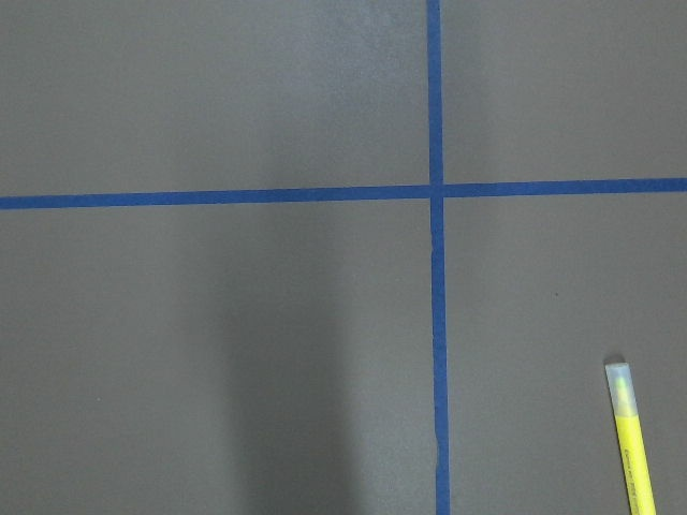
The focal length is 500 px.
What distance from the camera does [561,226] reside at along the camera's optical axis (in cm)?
36.8

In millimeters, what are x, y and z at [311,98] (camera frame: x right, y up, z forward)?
(-25, 122, 383)

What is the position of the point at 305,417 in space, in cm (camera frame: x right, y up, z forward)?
(-2.9, -12.4, 37.9)

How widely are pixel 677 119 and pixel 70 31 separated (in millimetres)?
476

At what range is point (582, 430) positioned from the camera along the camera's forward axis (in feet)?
1.194

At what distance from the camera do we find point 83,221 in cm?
39.4

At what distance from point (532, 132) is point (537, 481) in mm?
259

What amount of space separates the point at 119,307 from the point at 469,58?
0.333m

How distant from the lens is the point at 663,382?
1.183 ft

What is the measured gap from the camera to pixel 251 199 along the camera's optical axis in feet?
1.264

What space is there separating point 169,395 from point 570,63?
0.398 metres

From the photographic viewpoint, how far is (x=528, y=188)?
37.0 centimetres

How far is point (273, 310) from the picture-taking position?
382 millimetres

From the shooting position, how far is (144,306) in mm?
390

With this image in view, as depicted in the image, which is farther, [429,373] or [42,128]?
[42,128]

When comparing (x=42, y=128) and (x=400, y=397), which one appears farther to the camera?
(x=42, y=128)

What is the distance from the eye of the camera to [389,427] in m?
0.374

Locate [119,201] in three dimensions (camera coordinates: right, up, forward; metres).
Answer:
(-0.177, 0.043, 0.392)

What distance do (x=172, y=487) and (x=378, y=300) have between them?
0.711 feet

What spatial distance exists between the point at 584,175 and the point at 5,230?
45.4cm
